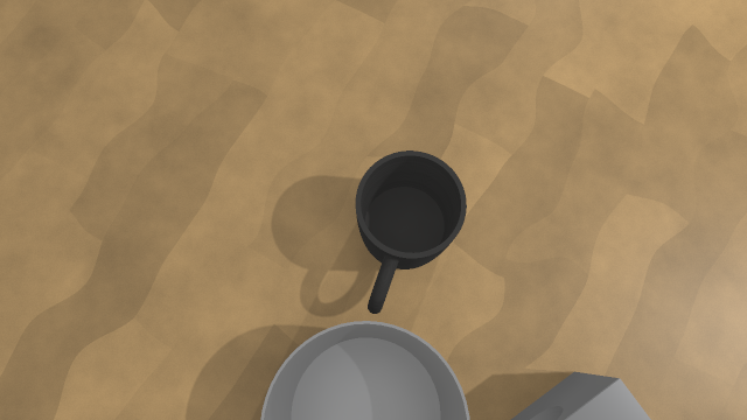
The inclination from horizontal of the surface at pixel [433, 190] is 86 deg.
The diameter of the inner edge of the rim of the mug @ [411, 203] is 6.5 cm.
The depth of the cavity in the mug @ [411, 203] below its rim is 6.7 cm.
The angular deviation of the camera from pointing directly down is 14 deg.
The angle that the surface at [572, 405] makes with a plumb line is 1 deg.
